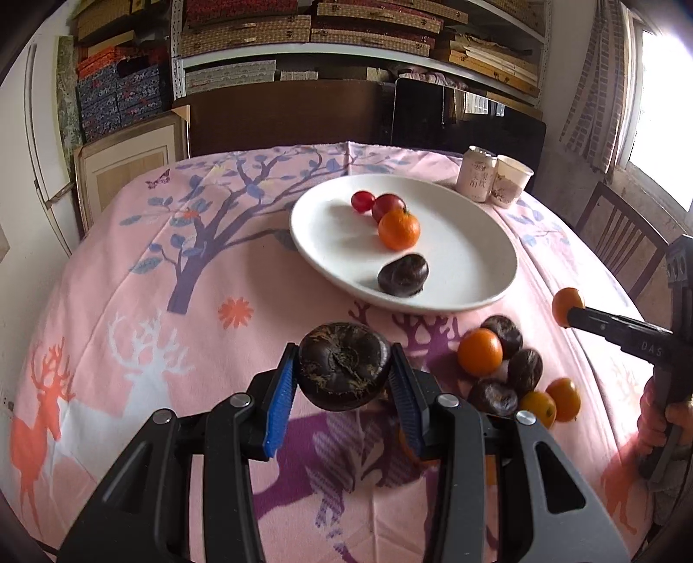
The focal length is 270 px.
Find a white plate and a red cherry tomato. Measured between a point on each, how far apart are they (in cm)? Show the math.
White plate: at (470, 255), depth ≈ 29.0 cm
Red cherry tomato: at (386, 202), depth ≈ 28.9 cm
Offset in the image plane ≈ 11.8 cm
Depth offset = 29.0 - 28.9 = 0.1 cm
Distance = sqrt(offset in the image plane^2 + depth offset^2) = sqrt(11.8^2 + 0.1^2) = 11.8 cm
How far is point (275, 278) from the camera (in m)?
0.247
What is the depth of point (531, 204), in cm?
42.6
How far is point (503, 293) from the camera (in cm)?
20.3
